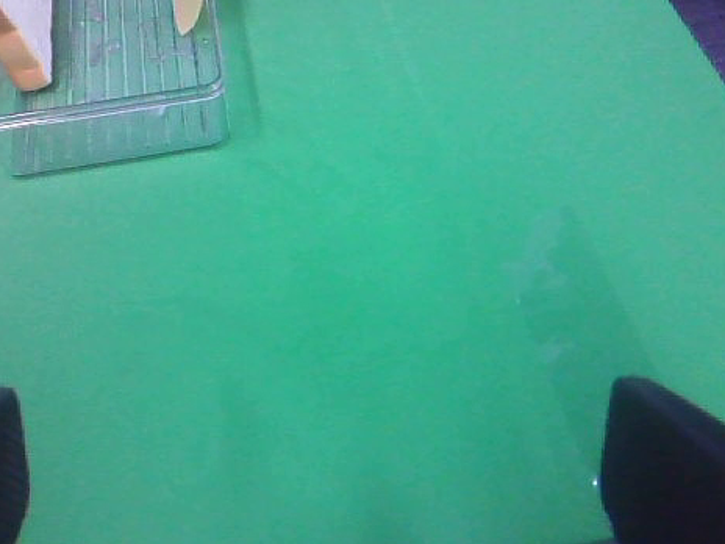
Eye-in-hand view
How far does the spot at (700,449) lie from the point of view of this shot? Report lengths in cm.

10.0 centimetres.

Would you say the spot at (72,321) sits under 70 centimetres away from the camera?

yep

Give me the range from the camera to the spot at (344,222). Report lengths in cm.

39.8 centimetres or so.

